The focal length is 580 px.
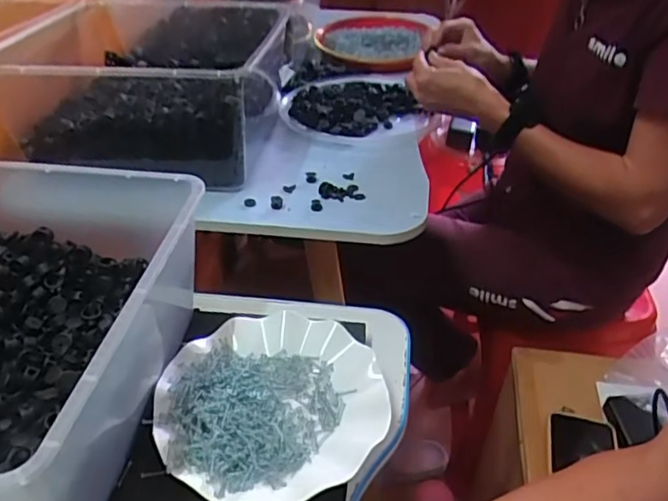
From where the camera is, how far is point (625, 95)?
64.4 cm

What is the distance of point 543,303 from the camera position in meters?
0.797

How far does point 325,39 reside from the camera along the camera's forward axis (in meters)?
1.052

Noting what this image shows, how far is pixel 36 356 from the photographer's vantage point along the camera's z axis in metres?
0.490

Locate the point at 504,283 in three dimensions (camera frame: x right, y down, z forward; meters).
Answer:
(0.239, 0.046, 0.811)

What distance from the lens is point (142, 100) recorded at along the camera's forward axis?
670mm

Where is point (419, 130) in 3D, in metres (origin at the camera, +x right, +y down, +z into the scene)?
(0.117, -0.164, 0.792)

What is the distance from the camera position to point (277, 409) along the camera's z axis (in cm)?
48.1

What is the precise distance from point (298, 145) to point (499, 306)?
0.369 meters

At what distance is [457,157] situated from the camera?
4.157 feet

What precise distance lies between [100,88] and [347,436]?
0.558 meters

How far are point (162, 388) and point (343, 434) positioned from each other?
153 mm

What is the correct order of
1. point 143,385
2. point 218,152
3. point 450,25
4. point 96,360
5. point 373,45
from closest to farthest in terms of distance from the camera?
point 96,360 < point 143,385 < point 218,152 < point 450,25 < point 373,45

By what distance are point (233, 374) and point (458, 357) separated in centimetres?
63.8

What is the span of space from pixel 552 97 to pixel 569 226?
0.214 meters

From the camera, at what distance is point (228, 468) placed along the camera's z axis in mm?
423

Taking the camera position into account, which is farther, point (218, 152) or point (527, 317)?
point (527, 317)

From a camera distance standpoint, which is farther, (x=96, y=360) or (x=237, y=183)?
(x=237, y=183)

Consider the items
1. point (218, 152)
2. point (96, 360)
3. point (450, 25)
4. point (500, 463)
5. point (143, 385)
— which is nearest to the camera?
point (96, 360)

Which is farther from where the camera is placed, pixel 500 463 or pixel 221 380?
pixel 500 463

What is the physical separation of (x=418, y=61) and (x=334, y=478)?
1.673 ft

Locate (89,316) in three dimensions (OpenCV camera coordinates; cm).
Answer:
(-21.6, 5.9, 51.5)

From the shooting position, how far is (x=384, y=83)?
90.1 cm
